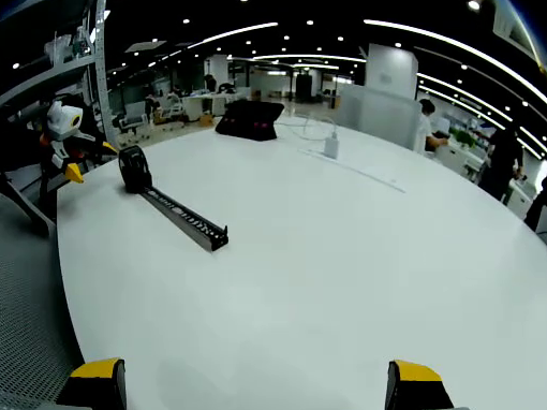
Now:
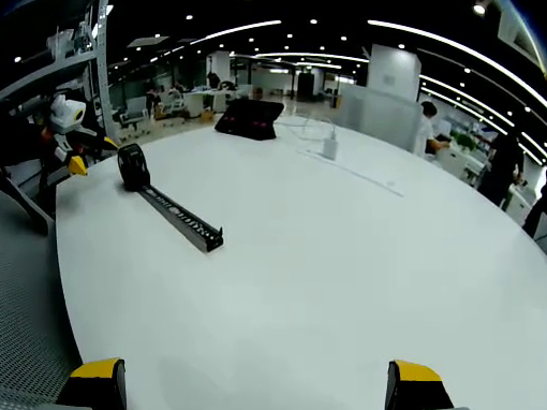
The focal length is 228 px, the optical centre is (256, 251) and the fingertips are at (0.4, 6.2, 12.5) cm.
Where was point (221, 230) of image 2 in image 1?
[226, 228]
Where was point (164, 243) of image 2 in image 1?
[168, 243]
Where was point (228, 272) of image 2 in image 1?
[232, 271]
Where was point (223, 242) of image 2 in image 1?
[228, 241]
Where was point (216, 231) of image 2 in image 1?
[220, 229]
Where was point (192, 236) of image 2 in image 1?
[196, 235]
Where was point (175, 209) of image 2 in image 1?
[178, 210]
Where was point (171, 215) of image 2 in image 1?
[174, 215]
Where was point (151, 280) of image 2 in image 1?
[155, 281]
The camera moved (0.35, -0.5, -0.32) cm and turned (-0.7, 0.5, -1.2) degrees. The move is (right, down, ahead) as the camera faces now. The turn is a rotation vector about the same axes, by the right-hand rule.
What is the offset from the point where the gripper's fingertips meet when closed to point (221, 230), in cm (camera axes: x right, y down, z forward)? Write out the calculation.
Same point in image 1: (226, 228)
Lens distortion: small
With the camera's turn undone = (226, 228) rotated by (0.7, -0.5, 1.2) degrees = (224, 225)
Parallax in y = 225 - 230 = -5 px, too small to triangulate
Depth ≈ 27.2 cm
Right of the camera = (x - centre x) · depth / focal length = (221 - 256) · 27.2 / 228 = -4.2 cm
Down from the camera = (y - centre y) · depth / focal length = (230 - 251) · 27.2 / 228 = -2.5 cm
From the fingertips = (right, down, depth) - fingertips = (-4.2, -2.5, 27.2) - (0.4, 6.2, 12.5) = (-4.6, -8.7, 14.7) cm
Between the fingers? no
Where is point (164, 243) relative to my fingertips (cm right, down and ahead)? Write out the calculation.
Same point in image 1: (168, 243)
Lens distortion: small
With the camera's turn undone = (168, 243) rotated by (0.7, -0.5, 1.2) degrees = (166, 238)
Parallax in y = 238 - 243 = -5 px, too small to triangulate
Depth ≈ 27.6 cm
Right of the camera ≈ -11.8 cm
Down from the camera ≈ -1.1 cm
From the fingertips = (right, down, depth) - fingertips = (-11.8, -1.1, 27.6) - (0.4, 6.2, 12.5) = (-12.2, -7.3, 15.1) cm
Between the fingers? no
